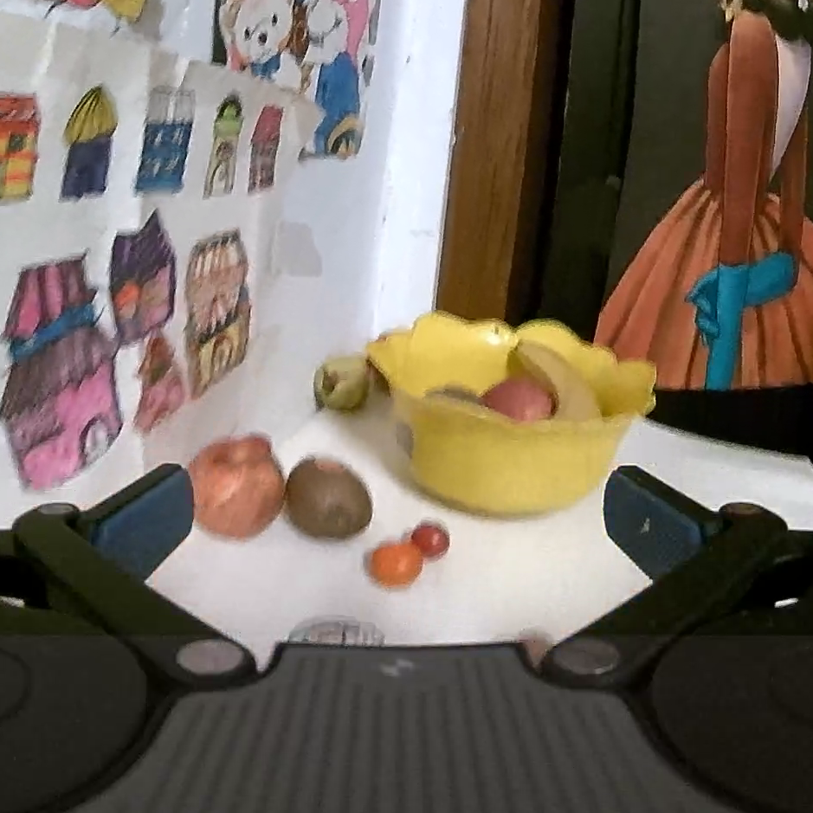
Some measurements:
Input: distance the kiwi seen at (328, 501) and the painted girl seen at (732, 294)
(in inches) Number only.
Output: 34.1
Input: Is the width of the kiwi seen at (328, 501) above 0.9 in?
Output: Yep.
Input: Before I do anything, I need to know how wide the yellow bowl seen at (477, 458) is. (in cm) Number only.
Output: 16.3
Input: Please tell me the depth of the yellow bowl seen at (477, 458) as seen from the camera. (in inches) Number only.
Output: 16.3
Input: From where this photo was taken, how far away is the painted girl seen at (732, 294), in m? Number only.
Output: 0.985
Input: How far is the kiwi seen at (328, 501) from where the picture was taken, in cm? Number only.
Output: 39.2
